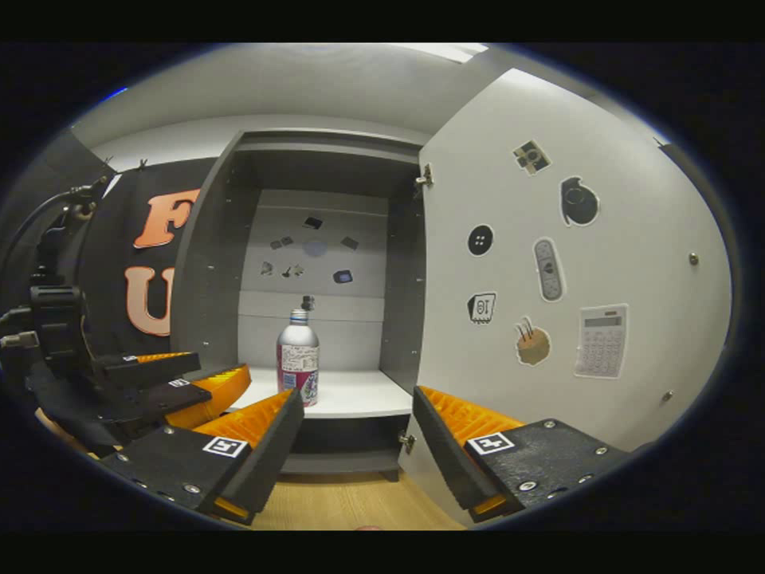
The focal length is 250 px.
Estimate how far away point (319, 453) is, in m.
0.52
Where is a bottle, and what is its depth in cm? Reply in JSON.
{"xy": [298, 358], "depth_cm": 37.5}
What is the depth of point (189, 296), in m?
0.33
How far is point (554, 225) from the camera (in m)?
0.15
